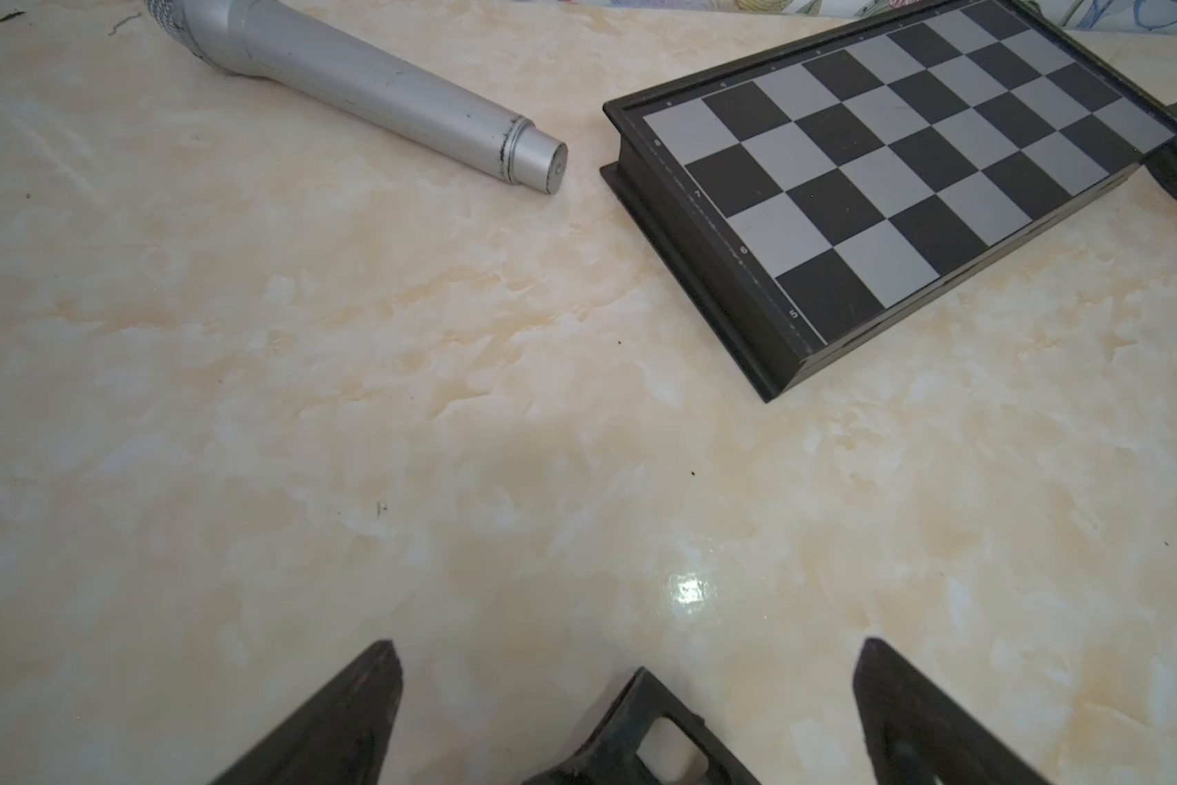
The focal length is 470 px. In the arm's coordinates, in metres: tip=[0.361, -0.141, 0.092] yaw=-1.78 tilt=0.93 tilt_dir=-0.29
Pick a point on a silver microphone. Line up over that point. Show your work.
Silver microphone: at (374, 84)
Spot straight below the gripper: (605, 660)
Error right in the picture ≈ -0.117 m
Error up in the picture ≈ 0.230 m
Picture right, in the arm's axes = (cos(yaw), sin(yaw)) = (cos(-1.78), sin(-1.78)) = (-0.208, -0.978)
Picture up, in the arm's axes = (-sin(yaw), cos(yaw)) = (0.978, -0.208)
Move = error right * picture right + error up * picture up = -0.117 * (-0.208, -0.978) + 0.230 * (0.978, -0.208) = (0.249, 0.067) m
Goal = tip + move = (0.361, -0.141) + (0.249, 0.067) = (0.610, -0.074) m
Length of the move = sqrt(0.249^2 + 0.067^2) = 0.258 m
Lined up to begin with (within 0.02 m)? 0.258 >= 0.02, so no
